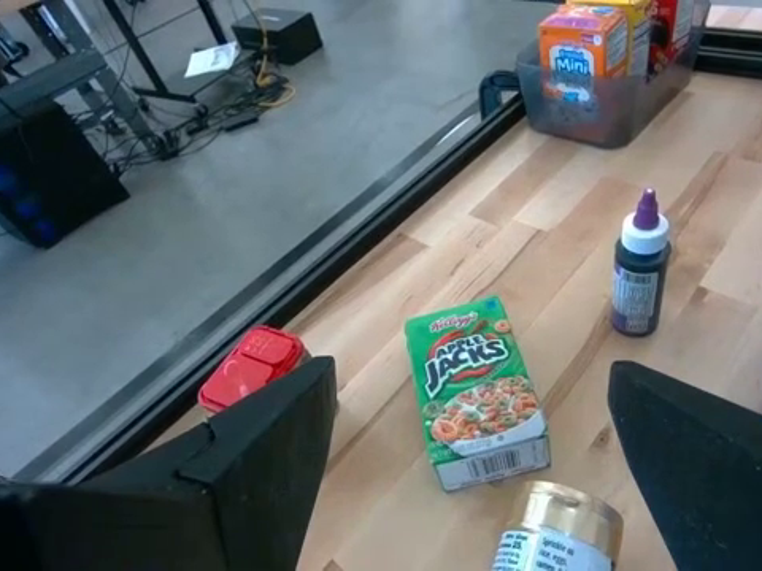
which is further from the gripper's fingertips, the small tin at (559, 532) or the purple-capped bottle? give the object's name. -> The purple-capped bottle.
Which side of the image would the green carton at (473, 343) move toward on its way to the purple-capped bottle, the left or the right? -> Right.
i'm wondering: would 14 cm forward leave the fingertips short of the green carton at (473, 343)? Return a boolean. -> True
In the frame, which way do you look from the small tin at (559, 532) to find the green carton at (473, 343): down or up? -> Up.
